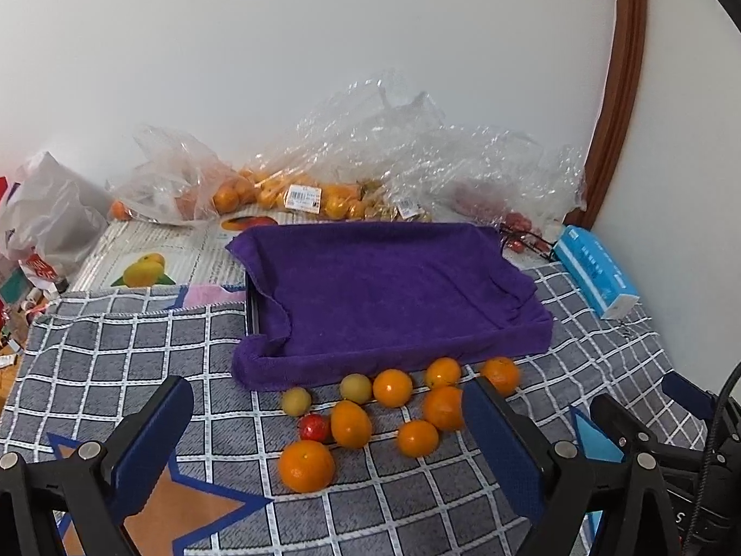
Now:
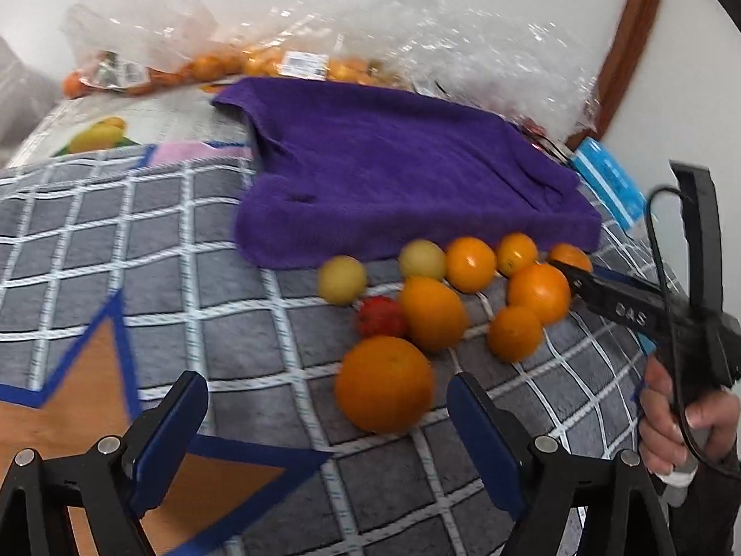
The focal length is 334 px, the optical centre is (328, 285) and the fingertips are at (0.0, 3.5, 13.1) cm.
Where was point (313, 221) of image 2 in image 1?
[275, 367]
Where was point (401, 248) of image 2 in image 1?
[342, 378]
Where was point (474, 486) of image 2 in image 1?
[359, 533]
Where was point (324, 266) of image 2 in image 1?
[285, 393]
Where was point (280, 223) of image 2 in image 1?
[256, 368]
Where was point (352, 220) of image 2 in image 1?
[300, 367]
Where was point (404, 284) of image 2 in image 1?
[335, 405]
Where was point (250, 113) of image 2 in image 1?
[249, 272]
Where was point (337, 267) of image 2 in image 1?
[291, 395]
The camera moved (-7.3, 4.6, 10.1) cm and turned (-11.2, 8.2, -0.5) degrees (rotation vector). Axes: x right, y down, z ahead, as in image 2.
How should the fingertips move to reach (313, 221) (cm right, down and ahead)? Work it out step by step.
Same point in image 1: (275, 367)
Lens distortion: small
With the camera's turn undone = (275, 367) rotated by (11.2, -8.2, 0.5) degrees = (226, 301)
Parallax in x = 226 - 313 = -87 px
Pixels from centre = 226 - 328 = -102 px
Depth = (focal length · move right - pixels from centre · move ahead) / parallax = (334 · (-7.3) - (-102) · 10.1) / (-87) = (-2438.2 - (-1030.2)) / (-87) = -1408 / (-87) = 16.2 cm
Right of the camera = (x - centre x) · depth / focal length = (313 - 328) · 16.2 / 334 = -0.7 cm
Down from the camera = (y - centre y) · depth / focal length = (221 - 285) · 16.2 / 334 = -3.1 cm
Offset = (right, down, depth) - fingertips = (-0.7, -3.1, 16.2) - (0.0, 3.5, 13.1) = (-0.7, -6.6, 3.1) cm
Between the fingers? no
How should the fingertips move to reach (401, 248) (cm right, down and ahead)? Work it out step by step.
Same point in image 1: (342, 378)
Lens distortion: small
With the camera's turn undone = (342, 378) rotated by (11.2, -8.2, 0.5) degrees = (294, 311)
Parallax in x = 294 - 401 = -107 px
Pixels from centre = 294 - 328 = -34 px
Depth = (focal length · move right - pixels from centre · move ahead) / parallax = (334 · (-7.3) - (-34) · 10.1) / (-107) = (-2438.2 - (-343.4)) / (-107) = -2094.8 / (-107) = 19.6 cm
Right of the camera = (x - centre x) · depth / focal length = (401 - 328) · 19.6 / 334 = 4.3 cm
Down from the camera = (y - centre y) · depth / focal length = (248 - 285) · 19.6 / 334 = -2.2 cm
Offset = (right, down, depth) - fingertips = (4.3, -2.2, 19.6) - (0.0, 3.5, 13.1) = (4.3, -5.7, 6.5) cm
Between the fingers? no
